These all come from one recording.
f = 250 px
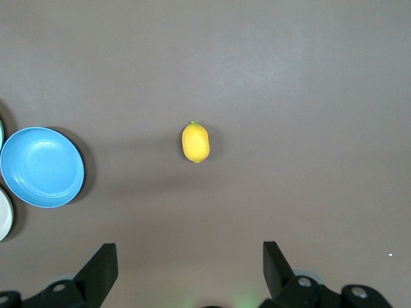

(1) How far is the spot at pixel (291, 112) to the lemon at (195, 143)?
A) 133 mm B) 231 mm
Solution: B
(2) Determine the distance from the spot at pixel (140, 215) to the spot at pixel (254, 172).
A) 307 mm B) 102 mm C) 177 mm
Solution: A
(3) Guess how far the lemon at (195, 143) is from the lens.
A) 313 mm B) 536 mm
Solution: B
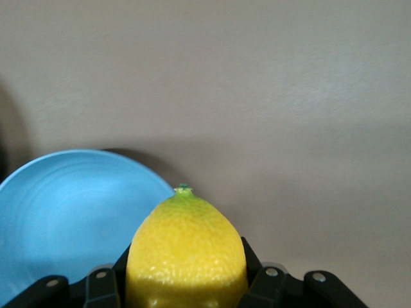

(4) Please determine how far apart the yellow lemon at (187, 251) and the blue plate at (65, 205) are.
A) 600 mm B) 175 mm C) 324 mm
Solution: B
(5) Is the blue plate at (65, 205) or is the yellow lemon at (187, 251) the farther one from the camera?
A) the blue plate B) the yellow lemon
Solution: A
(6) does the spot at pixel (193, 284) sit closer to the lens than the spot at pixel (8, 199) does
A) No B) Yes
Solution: B
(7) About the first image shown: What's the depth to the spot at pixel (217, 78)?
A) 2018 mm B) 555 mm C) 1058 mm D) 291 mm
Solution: B
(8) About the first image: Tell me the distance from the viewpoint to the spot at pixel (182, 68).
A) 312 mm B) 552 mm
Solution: B
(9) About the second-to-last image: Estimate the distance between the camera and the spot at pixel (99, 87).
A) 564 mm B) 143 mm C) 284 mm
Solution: A
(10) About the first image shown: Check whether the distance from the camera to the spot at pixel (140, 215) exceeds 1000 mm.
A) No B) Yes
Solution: A
